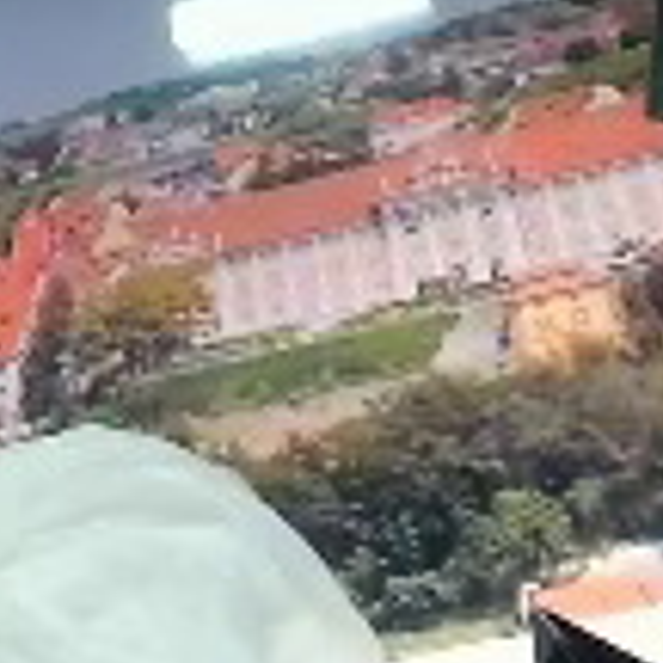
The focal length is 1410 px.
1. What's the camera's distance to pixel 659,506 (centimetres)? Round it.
61 cm.
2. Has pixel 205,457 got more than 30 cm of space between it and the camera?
Yes.
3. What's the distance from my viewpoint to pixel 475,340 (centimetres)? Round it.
68 cm.
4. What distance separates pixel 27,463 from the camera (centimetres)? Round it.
63 cm.
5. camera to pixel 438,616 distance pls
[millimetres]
588 mm.
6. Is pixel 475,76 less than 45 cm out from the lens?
No.
